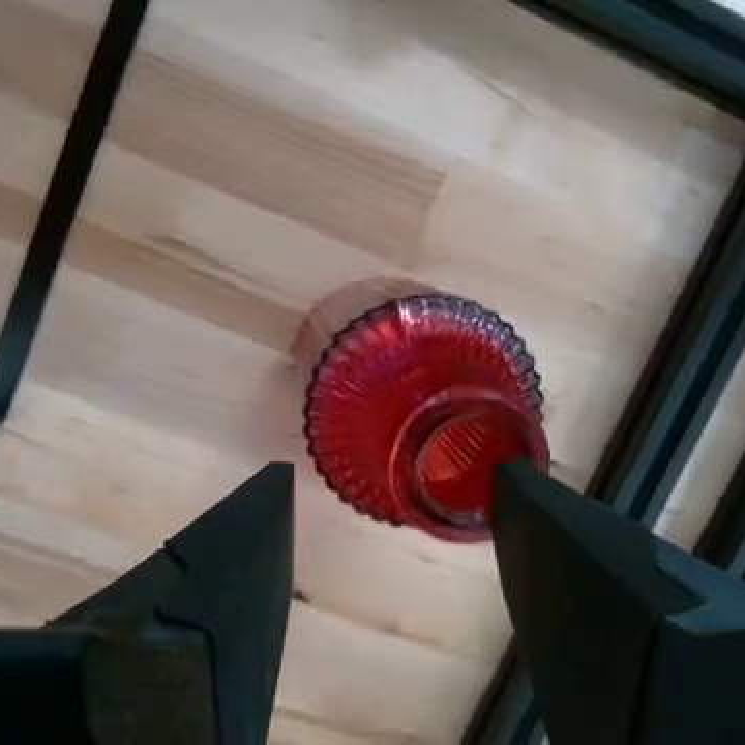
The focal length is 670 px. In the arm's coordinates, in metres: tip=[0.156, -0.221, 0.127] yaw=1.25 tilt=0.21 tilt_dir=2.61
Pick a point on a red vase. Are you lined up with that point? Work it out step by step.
Red vase: pixel (427, 414)
Spot straight below the gripper: (383, 457)
Gap right in the image ≈ 0.008 m
Gap up in the image ≈ 0.008 m
Image right, in the arm's axes = (cos(yaw), sin(yaw)) = (cos(1.25), sin(1.25)) = (0.315, 0.949)
Image up, in the arm's axes = (-sin(yaw), cos(yaw)) = (-0.949, 0.315)
Move = gap right × image right + gap up × image up = 0.008 × (0.315, 0.949) + 0.008 × (-0.949, 0.315) = (-0.005, 0.010) m
Target = tip + move = (0.156, -0.221) + (-0.005, 0.010) = (0.151, -0.211) m
Length of the move = √((-0.005)² + 0.010²) = 0.011 m
Lined up (within 0.02 m)? 0.011 < 0.02, so yes
